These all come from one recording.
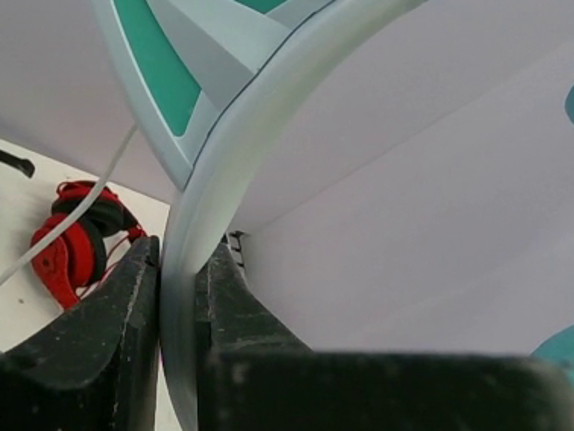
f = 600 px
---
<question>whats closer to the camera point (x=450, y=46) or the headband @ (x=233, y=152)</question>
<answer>headband @ (x=233, y=152)</answer>
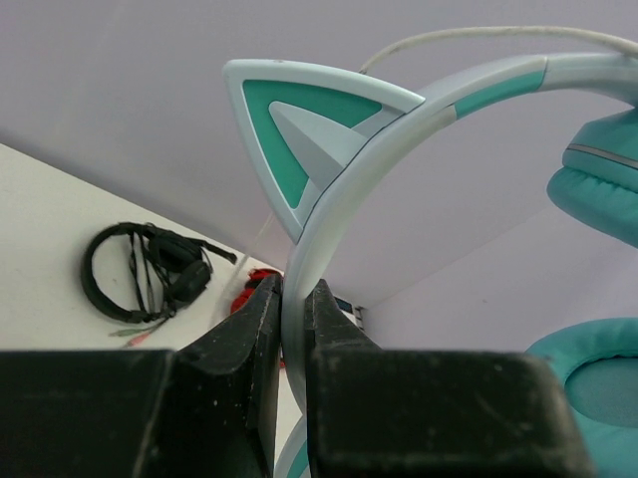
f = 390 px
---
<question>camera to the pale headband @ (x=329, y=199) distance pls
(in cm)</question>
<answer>11.1</answer>
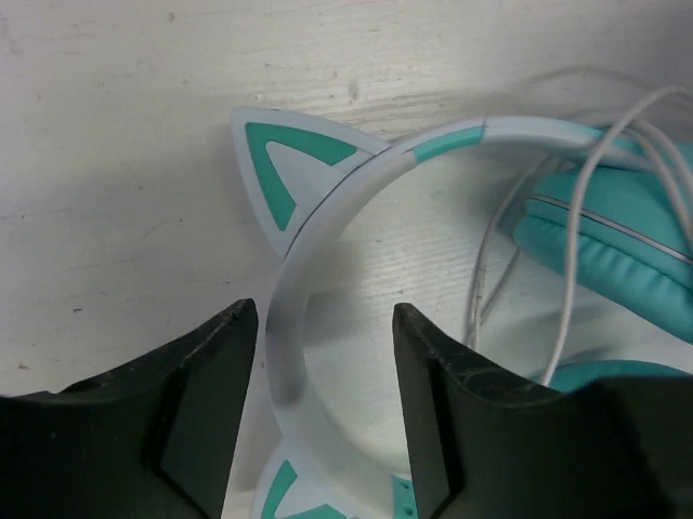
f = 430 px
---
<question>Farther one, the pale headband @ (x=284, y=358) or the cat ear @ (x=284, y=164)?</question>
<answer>pale headband</answer>
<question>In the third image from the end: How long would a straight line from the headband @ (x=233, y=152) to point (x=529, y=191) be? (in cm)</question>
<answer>77.0</answer>
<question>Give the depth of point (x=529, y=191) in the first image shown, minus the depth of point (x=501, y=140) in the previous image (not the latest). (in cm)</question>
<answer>12.6</answer>
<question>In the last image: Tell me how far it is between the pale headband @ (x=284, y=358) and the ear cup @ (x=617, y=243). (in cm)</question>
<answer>12.8</answer>
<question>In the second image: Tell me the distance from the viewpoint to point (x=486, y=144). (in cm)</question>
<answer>69.3</answer>
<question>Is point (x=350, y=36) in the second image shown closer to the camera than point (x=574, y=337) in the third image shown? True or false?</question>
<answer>False.</answer>
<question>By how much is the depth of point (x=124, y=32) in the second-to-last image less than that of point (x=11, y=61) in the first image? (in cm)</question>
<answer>12.8</answer>
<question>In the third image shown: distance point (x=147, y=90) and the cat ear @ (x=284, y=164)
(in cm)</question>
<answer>5.9</answer>
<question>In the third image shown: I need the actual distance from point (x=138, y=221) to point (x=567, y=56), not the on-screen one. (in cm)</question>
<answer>18.7</answer>
